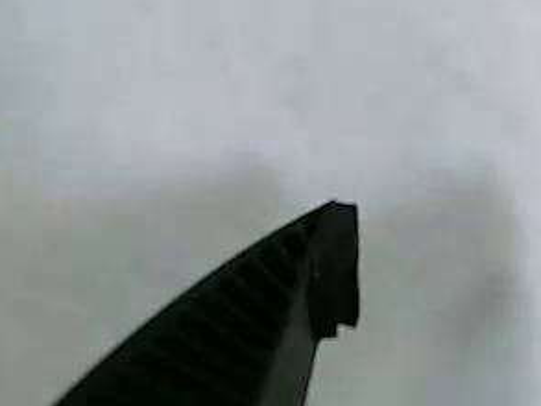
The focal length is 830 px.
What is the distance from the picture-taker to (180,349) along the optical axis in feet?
0.334

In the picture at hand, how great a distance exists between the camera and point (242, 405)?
9.3cm

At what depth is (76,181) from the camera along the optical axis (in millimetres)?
151

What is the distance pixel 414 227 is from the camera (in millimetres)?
138

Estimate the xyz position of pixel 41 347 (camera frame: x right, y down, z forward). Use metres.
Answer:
(-0.037, 0.024, 0.150)

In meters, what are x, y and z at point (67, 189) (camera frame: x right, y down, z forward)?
(-0.034, -0.003, 0.151)

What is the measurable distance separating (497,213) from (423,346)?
0.081ft

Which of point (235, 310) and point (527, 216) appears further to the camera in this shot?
point (527, 216)

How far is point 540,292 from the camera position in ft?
0.438

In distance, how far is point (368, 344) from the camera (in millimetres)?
139

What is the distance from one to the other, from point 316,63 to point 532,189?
0.043 m

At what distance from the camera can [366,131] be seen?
0.141 metres

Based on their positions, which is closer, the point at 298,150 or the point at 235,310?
the point at 235,310

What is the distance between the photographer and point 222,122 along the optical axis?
14.6cm

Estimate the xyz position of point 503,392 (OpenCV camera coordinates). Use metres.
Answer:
(0.037, 0.030, 0.134)

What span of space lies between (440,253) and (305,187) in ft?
0.083

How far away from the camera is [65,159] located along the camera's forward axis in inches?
5.95

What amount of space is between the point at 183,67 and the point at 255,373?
6.7cm

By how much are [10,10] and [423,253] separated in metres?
0.085

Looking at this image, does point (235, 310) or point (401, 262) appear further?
point (401, 262)

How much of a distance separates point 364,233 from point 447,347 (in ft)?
0.075
